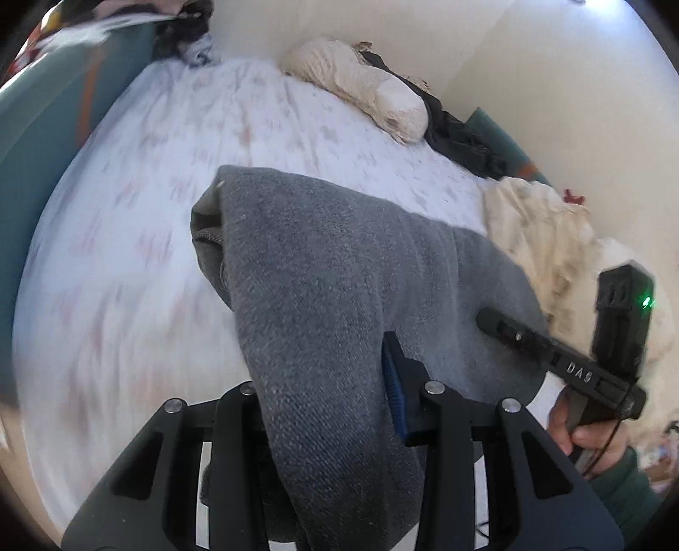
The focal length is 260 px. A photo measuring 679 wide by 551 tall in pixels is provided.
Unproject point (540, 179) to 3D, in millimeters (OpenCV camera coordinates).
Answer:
(853, -395, 824)

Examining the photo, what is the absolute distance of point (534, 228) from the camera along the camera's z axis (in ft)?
1.801

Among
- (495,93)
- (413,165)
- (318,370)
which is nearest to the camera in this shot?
(318,370)

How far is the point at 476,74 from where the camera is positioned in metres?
1.004

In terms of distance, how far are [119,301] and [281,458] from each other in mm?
234

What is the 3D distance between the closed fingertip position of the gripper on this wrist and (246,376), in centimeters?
14.8

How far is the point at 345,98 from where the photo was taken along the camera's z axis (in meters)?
0.747

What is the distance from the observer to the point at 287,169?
41.7cm

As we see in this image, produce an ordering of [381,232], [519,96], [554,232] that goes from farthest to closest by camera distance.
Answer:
[519,96] → [554,232] → [381,232]

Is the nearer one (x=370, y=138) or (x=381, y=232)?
(x=381, y=232)

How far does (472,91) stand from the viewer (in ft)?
3.489

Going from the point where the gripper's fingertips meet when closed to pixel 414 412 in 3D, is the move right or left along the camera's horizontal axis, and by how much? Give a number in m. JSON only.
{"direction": "right", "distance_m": 0.023}

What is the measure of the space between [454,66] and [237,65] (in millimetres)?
1188

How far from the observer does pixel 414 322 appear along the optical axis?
5.49 inches

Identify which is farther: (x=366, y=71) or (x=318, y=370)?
(x=366, y=71)

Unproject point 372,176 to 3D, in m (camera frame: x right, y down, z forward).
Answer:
(0.066, -0.201, 0.521)

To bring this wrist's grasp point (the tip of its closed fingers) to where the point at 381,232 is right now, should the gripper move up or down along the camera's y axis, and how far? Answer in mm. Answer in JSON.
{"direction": "up", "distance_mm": 56}

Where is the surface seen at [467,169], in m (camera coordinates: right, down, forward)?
(0.489, -0.399, 0.874)

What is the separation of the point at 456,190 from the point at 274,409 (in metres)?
0.805

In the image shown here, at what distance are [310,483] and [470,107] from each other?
63.17 inches

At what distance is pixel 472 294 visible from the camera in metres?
0.186

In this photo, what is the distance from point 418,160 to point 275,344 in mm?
762

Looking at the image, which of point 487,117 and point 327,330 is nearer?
point 327,330

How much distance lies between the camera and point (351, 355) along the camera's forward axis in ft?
0.290

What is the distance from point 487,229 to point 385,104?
0.510 metres

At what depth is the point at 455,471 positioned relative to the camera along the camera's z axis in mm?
43

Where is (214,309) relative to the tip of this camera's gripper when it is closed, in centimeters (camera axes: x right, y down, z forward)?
(-12.7, 0.3, 11.0)
